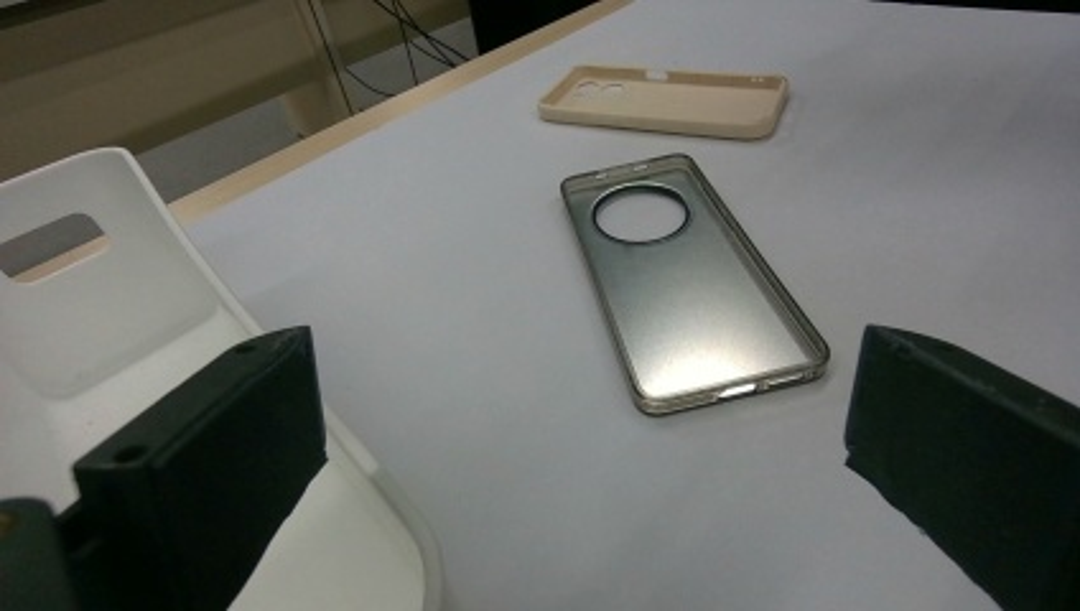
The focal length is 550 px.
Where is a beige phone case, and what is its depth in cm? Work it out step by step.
Location: (668, 100)
Opposite edges: (546, 96), (783, 108)
Size in the image = sqrt((783 - 546)**2 + (108 - 96)**2) = 237 px
Physical size ~ 17.2 cm
Distance = focal length * physical size / size in the image = 550 * 17.2 / 237 = 39.9 cm
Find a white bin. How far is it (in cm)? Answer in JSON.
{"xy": [115, 299], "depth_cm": 26.6}
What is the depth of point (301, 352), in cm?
8.2
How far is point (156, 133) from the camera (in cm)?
139.4
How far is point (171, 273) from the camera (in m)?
0.275
